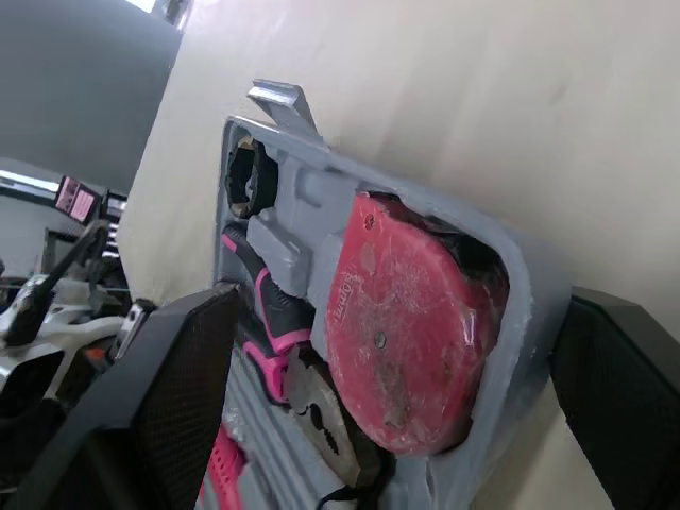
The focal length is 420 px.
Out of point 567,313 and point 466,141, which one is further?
point 466,141

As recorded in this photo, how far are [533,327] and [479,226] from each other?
2.1 cm

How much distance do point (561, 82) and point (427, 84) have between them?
0.187ft

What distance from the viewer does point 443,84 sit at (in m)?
0.163

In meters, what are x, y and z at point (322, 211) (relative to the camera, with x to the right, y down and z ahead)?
(-0.007, -0.017, 0.161)

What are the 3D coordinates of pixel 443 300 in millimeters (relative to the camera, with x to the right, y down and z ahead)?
(21, 9, 87)

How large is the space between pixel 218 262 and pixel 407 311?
0.560 ft

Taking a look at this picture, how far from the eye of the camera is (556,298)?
0.250 ft

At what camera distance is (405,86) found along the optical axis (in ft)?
0.590

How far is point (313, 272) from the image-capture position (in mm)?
169

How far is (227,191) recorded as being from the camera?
0.225m

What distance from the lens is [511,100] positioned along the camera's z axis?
137 millimetres

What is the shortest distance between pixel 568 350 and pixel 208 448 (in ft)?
0.230

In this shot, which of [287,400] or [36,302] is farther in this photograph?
[36,302]

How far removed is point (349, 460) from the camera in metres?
0.135

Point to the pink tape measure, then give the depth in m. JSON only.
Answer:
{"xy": [405, 320], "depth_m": 0.099}

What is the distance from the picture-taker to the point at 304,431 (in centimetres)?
15.9

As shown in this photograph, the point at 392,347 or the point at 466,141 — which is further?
the point at 466,141
